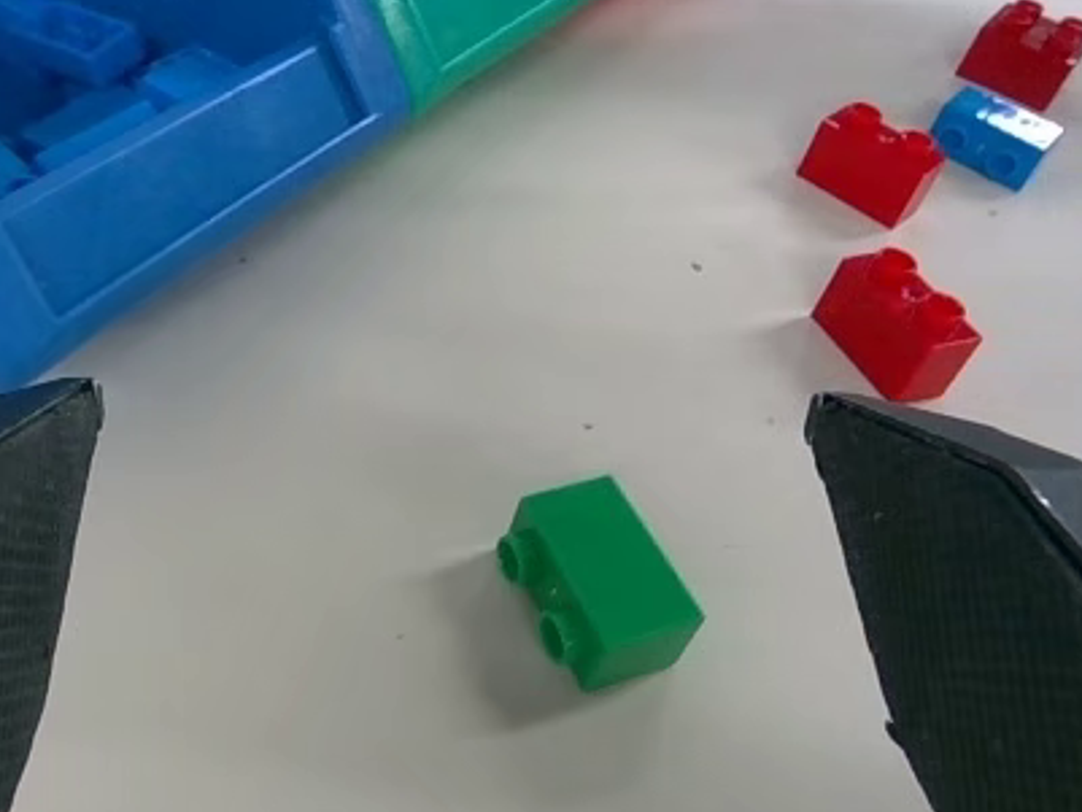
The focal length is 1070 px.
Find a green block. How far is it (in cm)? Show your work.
Location: (603, 578)
Endpoints: (535, 493), (651, 672)
Size in pixels = √((651 − 535)² + (672 − 493)²) = 213 px
True size ≈ 3.4 cm
Distance = focal length × true size ÷ size in pixels = 1070 × 3.4 ÷ 213 = 17.1 cm
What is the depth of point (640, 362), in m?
0.231
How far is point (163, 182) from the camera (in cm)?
19.1
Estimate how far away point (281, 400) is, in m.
0.208
